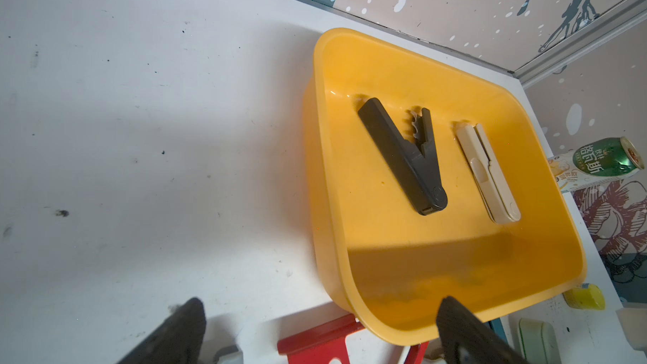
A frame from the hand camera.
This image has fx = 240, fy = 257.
the black pruning pliers at (412,160) lateral side relative to the gripper: right
the black pruning pliers at (412,160) depth (from camera) (cm): 27
